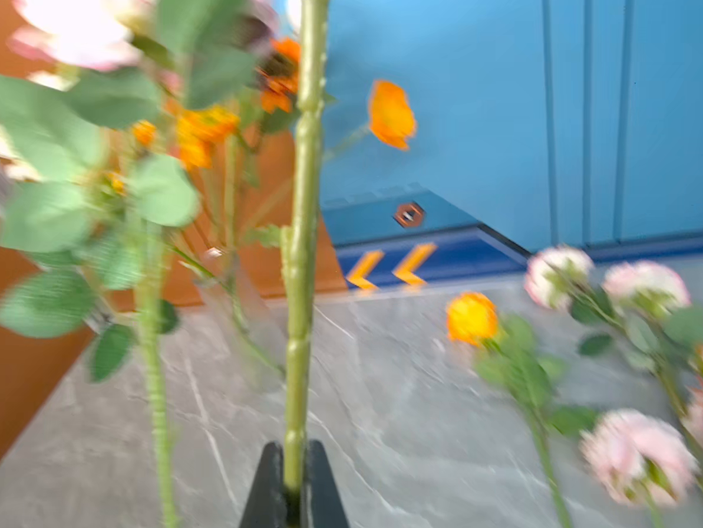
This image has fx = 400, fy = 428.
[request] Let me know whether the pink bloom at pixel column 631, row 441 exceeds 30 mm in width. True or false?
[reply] true
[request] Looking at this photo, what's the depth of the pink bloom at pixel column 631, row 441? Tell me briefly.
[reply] Somewhere near 339 mm.
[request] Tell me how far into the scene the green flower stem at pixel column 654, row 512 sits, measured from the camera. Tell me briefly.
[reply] About 322 mm.
